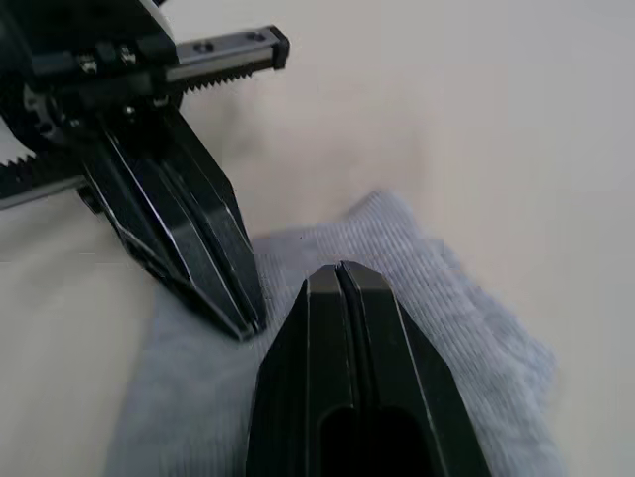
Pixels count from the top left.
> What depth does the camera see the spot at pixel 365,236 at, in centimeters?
The depth of the spot at pixel 365,236 is 11.4 cm.
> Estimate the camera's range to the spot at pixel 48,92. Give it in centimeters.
Looking through the camera, the spot at pixel 48,92 is about 10.7 cm away.
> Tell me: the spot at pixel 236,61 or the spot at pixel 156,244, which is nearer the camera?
Checking the spot at pixel 236,61 against the spot at pixel 156,244, the one with less depth is the spot at pixel 156,244.
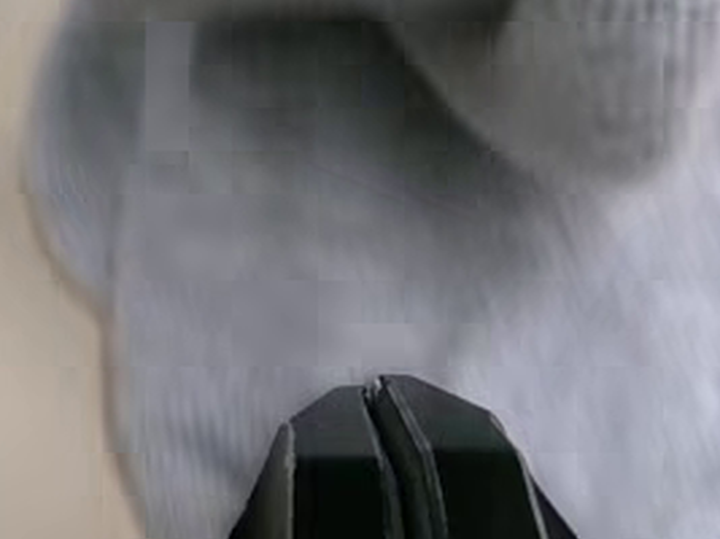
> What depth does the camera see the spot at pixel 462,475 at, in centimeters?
The depth of the spot at pixel 462,475 is 7.2 cm.
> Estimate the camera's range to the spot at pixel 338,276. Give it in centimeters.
Looking through the camera, the spot at pixel 338,276 is about 10.5 cm away.
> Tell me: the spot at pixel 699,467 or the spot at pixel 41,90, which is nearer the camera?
Checking the spot at pixel 699,467 against the spot at pixel 41,90, the one with less depth is the spot at pixel 699,467.
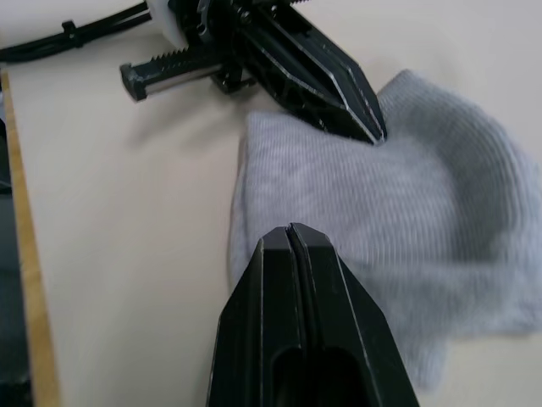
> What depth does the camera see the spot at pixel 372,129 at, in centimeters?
The depth of the spot at pixel 372,129 is 12.8 cm.
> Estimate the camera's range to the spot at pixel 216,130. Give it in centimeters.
Looking through the camera, the spot at pixel 216,130 is about 16.4 cm away.
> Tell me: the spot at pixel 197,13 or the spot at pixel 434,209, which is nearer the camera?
Checking the spot at pixel 197,13 against the spot at pixel 434,209, the one with less depth is the spot at pixel 434,209.
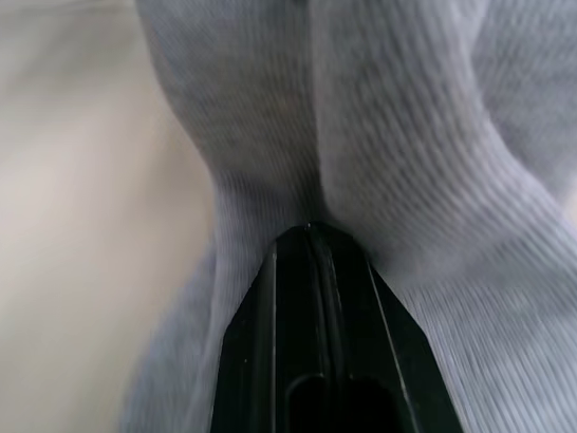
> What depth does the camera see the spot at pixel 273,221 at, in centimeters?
The depth of the spot at pixel 273,221 is 9.3 cm.
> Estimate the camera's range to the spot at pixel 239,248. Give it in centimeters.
Looking through the camera, the spot at pixel 239,248 is about 9.5 cm away.
